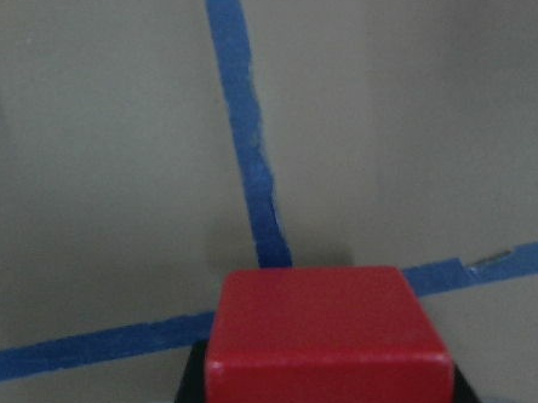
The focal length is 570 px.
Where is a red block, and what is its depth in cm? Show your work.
Pixel: (328, 362)
Opposite edges: (206, 361), (451, 361)
Apparent size = 451 - 206 = 245 px
True size ≈ 5.0 cm
Depth = focal length × true size / apparent size = 570 × 5.0 / 245 = 11.6 cm
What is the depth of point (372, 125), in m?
0.16
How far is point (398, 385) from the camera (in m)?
0.12
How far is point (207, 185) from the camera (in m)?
0.17
